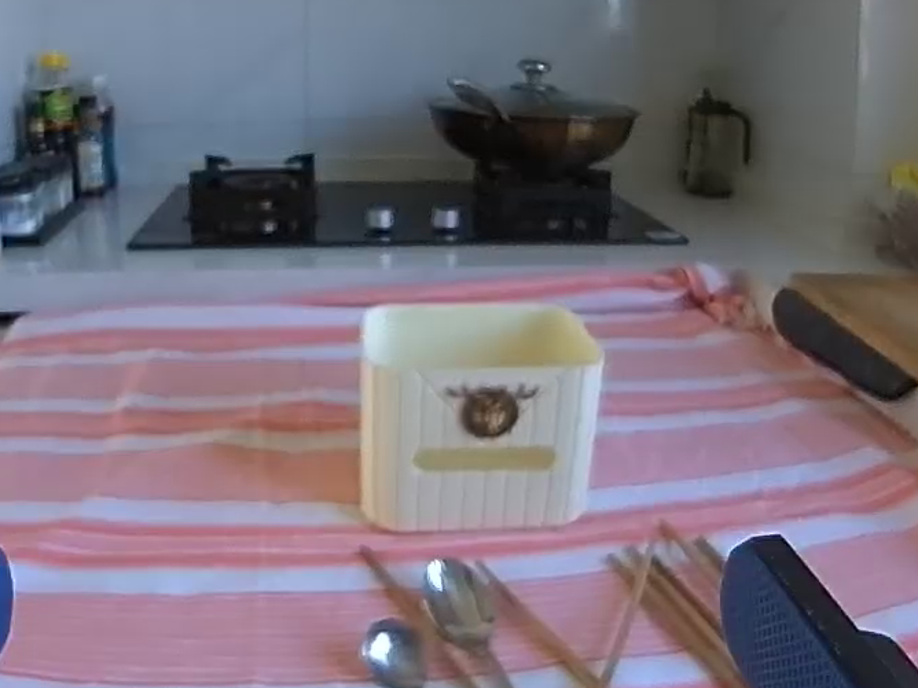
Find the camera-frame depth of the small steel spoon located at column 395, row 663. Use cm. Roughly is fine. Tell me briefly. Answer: Roughly 43 centimeters from the viewpoint.
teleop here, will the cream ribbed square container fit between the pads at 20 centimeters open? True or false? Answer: True
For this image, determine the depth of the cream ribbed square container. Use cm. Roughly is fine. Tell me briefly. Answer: Roughly 55 centimeters from the viewpoint.
